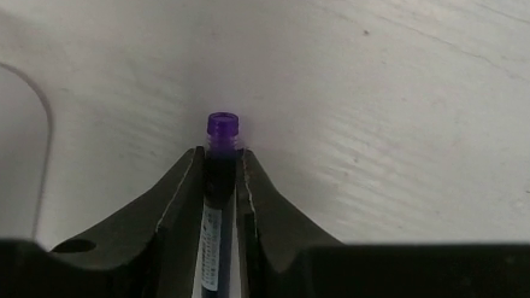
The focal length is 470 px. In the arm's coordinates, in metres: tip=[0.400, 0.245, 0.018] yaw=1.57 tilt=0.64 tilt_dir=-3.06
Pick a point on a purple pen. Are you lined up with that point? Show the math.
Purple pen: at (222, 123)
Spot straight below the gripper: (220, 162)
Gap right in the image ≈ 0.001 m
Gap up in the image ≈ 0.014 m
Image right, in the arm's axes = (cos(yaw), sin(yaw)) = (cos(1.57), sin(1.57)) = (0.001, 1.000)
Image up, in the arm's axes = (-sin(yaw), cos(yaw)) = (-1.000, 0.001)
Move = gap right * image right + gap up * image up = 0.001 * (0.001, 1.000) + 0.014 * (-1.000, 0.001) = (-0.014, 0.001) m
Goal = tip + move = (0.400, 0.245) + (-0.014, 0.001) = (0.386, 0.246) m
Distance to move = sqrt((-0.014)^2 + 0.001^2) = 0.014 m
Lined up (within 0.02 m)? 0.014 < 0.02, so yes
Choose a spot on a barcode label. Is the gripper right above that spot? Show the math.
Barcode label: at (211, 216)
Spot straight below the gripper: (220, 162)
Gap right in the image ≈ -0.002 m
Gap up in the image ≈ -0.017 m
Image right, in the arm's axes = (cos(yaw), sin(yaw)) = (cos(1.57), sin(1.57)) = (0.001, 1.000)
Image up, in the arm's axes = (-sin(yaw), cos(yaw)) = (-1.000, 0.001)
Move = gap right * image right + gap up * image up = -0.002 * (0.001, 1.000) + (-0.017) * (-1.000, 0.001) = (0.017, -0.002) m
Goal = tip + move = (0.400, 0.245) + (0.017, -0.002) = (0.417, 0.243) m
Distance to move = sqrt(0.017^2 + (-0.002)^2) = 0.017 m
Lined up (within 0.02 m)? 0.017 < 0.02, so yes
